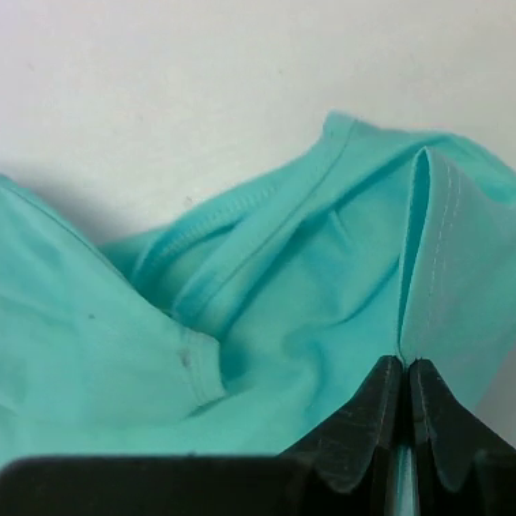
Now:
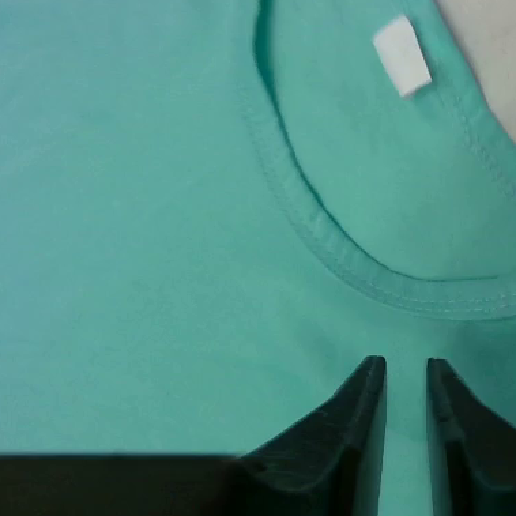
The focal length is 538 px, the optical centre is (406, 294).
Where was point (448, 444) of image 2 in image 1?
on the gripper
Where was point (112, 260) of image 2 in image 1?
hidden
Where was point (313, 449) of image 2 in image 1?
on the gripper
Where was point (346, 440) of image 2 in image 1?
on the gripper
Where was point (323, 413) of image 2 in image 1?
on the gripper
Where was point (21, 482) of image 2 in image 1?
on the gripper
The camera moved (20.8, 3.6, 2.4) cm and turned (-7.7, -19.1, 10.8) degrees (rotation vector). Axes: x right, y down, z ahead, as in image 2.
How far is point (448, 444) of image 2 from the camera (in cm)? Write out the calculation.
Match in image 1: it moves with the camera, so can't triangulate
Depth ≈ 8.5 cm
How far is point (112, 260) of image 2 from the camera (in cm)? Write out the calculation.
Match in image 1: hidden, so can't triangulate
Depth ≈ 23.2 cm
